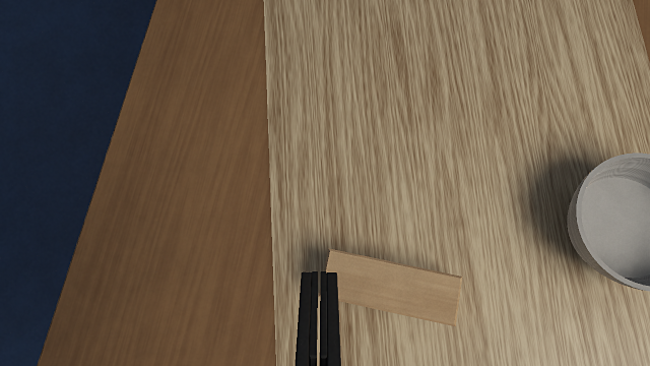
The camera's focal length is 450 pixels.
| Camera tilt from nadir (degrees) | 15 |
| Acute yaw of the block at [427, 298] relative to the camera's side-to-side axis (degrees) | 12 |
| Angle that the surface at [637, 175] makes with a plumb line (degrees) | 20 |
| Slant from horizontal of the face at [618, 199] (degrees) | 0 |
